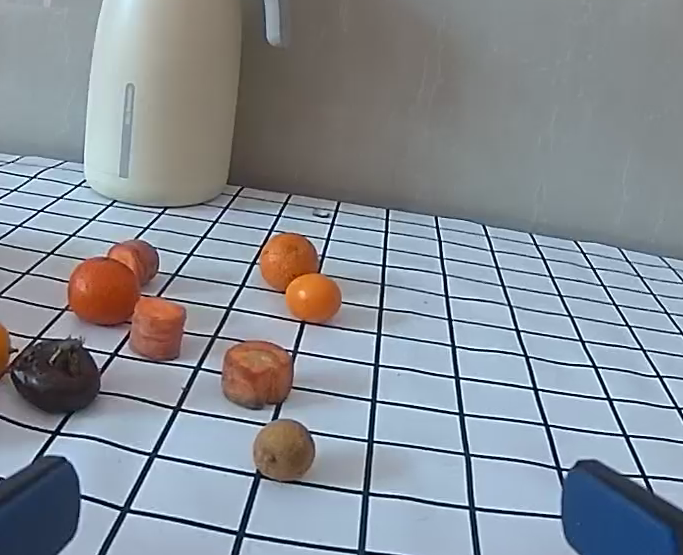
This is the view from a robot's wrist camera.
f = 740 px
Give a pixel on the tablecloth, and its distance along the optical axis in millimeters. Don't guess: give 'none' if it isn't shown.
(543, 360), 466mm
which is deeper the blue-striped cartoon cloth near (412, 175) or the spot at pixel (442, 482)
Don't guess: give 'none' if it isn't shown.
none
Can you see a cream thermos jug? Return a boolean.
True
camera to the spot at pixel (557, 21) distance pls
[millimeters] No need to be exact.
675mm
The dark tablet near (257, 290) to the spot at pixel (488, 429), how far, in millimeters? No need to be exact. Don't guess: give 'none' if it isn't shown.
none
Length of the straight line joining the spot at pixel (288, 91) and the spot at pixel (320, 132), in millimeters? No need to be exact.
52mm
